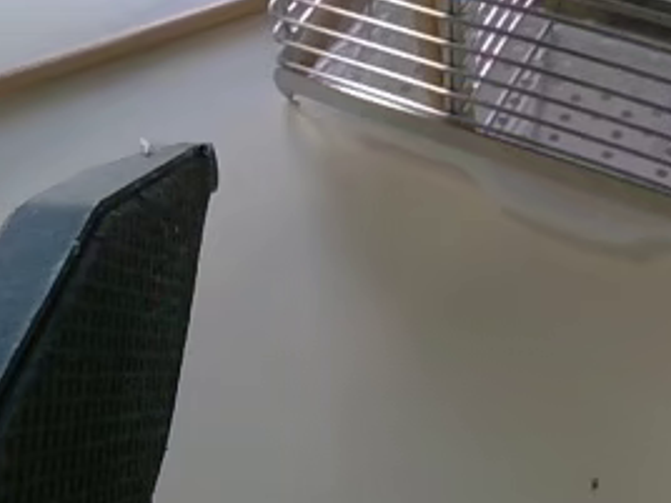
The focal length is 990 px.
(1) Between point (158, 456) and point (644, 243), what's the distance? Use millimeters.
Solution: ~232 mm
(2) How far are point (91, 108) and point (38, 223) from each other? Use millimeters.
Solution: ~284 mm
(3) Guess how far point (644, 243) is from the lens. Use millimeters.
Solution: ~293 mm
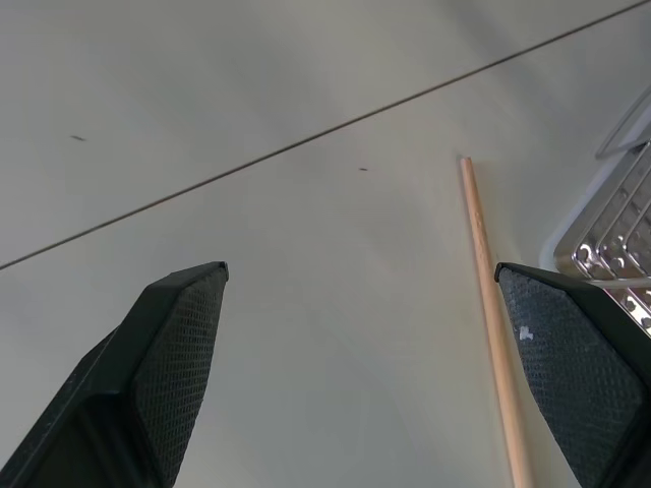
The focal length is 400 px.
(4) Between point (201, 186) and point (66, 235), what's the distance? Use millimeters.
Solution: ~49 mm
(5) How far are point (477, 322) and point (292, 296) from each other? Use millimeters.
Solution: ~76 mm
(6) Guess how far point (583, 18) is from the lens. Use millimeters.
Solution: ~201 mm
